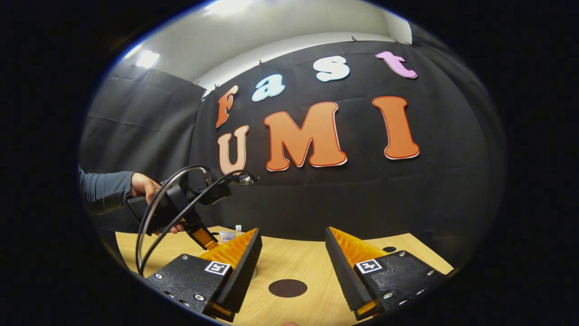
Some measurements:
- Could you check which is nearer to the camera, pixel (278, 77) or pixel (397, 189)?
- pixel (397, 189)
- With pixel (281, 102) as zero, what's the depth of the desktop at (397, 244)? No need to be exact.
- approx. -0.31 m
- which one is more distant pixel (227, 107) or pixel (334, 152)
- pixel (227, 107)
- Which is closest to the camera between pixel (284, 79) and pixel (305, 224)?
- pixel (305, 224)
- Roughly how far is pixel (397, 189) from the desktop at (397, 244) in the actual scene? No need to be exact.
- approx. 0.24 m
